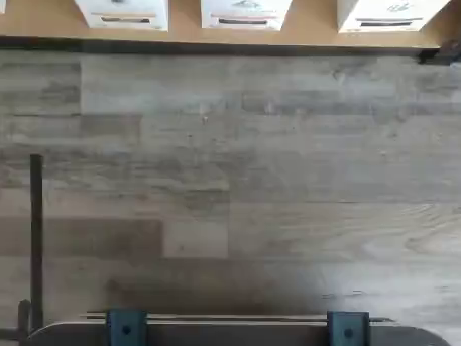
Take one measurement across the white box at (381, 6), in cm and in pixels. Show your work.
True size ≈ 14.6 cm
Edge pixels: (337, 6), (444, 6)
Apparent size = 444 − 337 = 107 px
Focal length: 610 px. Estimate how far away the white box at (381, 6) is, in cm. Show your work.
Depth = focal length × true size / apparent size = 610 × 14.6 / 107 = 83.2 cm
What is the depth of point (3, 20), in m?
0.93
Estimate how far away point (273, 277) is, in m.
0.99
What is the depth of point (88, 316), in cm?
74.8
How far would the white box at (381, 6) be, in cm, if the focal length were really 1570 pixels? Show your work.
Depth = focal length × true size / apparent size = 1570 × 14.6 / 107 = 214.2 cm
